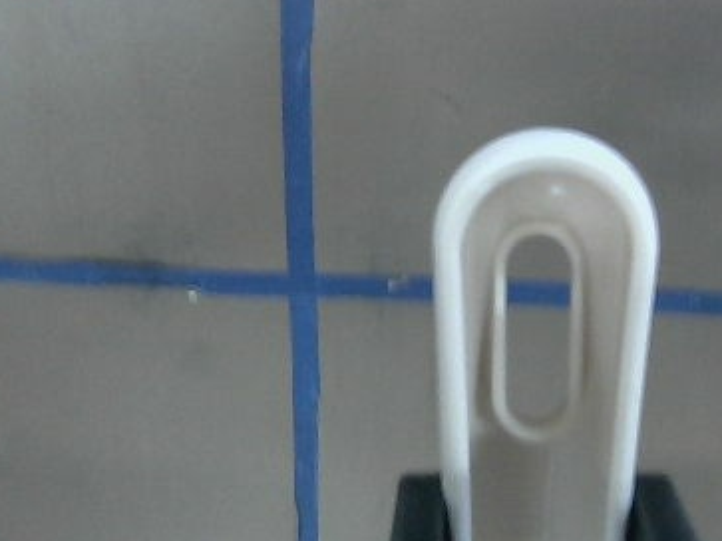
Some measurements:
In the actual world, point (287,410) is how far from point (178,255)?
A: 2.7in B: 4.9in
A
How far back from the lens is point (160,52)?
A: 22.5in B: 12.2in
B
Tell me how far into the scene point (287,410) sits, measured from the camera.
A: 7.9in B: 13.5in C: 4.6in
B
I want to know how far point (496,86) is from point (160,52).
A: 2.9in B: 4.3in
B
